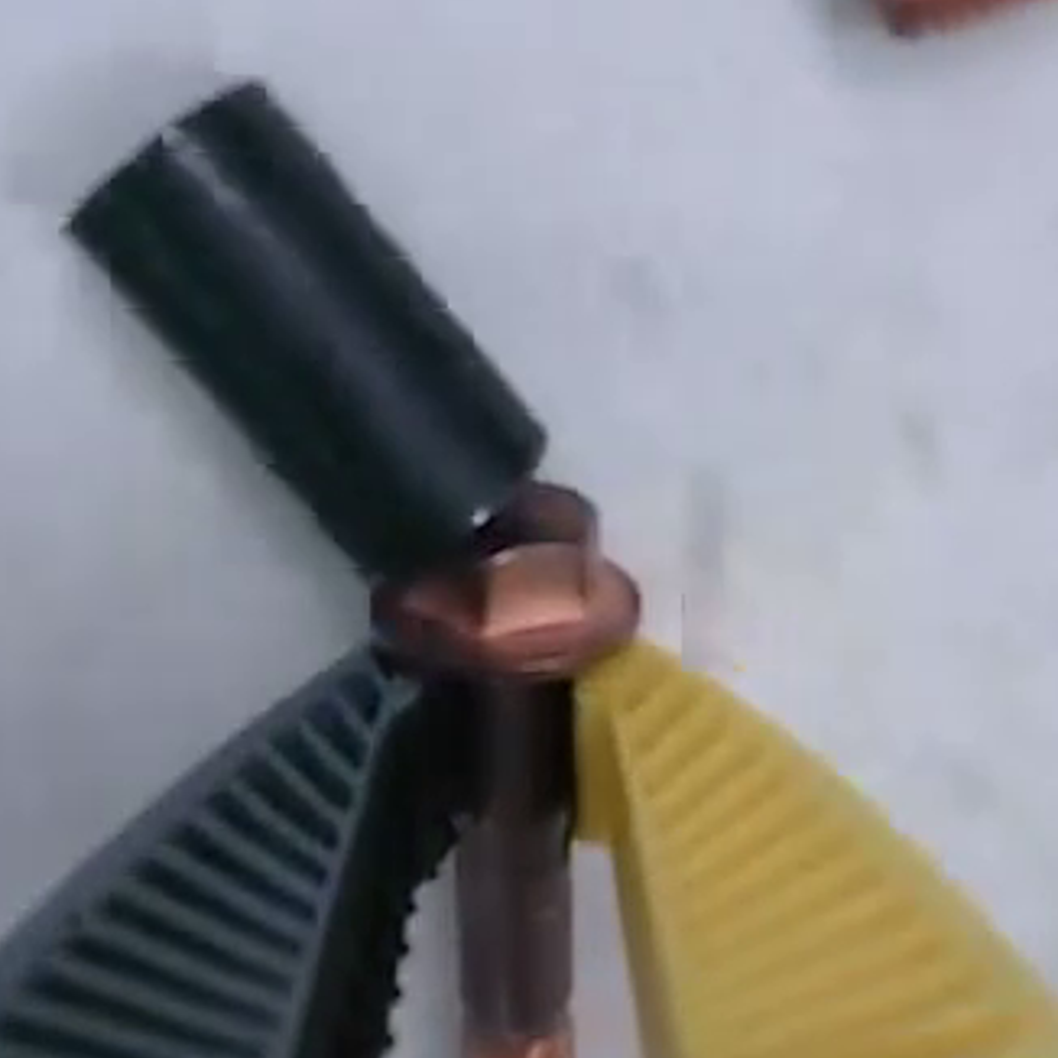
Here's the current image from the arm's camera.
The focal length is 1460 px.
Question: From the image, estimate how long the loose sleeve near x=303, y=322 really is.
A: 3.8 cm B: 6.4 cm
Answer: A

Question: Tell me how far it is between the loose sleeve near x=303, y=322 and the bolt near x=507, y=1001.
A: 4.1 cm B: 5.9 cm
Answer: B

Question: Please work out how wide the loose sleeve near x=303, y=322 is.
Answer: 1.9 cm

